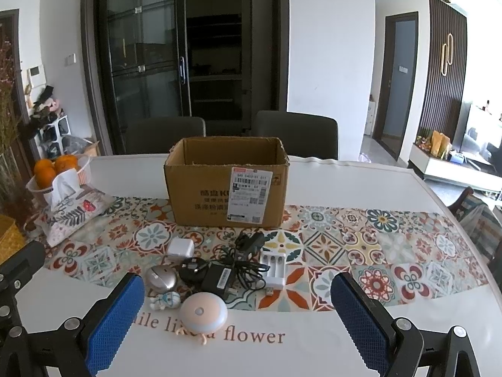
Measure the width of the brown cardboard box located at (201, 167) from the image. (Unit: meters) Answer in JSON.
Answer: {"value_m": 0.233}
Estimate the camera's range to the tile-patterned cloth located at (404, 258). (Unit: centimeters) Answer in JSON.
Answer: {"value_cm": 41.3}
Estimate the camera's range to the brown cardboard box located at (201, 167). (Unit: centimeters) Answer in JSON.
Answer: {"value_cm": 41.9}
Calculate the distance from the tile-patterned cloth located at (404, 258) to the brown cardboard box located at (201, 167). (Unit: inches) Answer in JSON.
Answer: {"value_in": 18.7}
